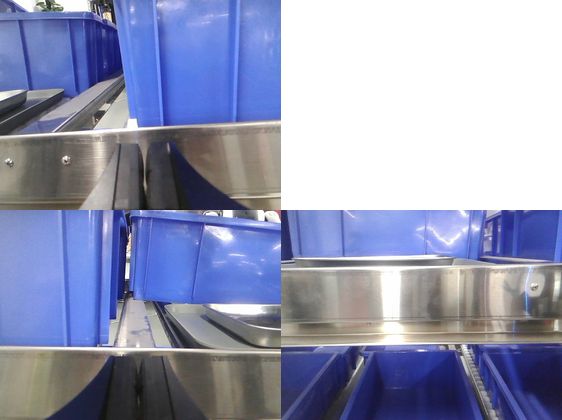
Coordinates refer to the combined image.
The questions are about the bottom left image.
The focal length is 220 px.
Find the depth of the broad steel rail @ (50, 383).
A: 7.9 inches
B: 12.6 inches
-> A
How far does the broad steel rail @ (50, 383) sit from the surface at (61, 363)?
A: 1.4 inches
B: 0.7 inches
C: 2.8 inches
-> B
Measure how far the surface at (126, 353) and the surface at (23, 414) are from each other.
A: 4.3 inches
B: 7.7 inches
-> A
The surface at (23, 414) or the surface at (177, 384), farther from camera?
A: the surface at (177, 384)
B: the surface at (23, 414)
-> B
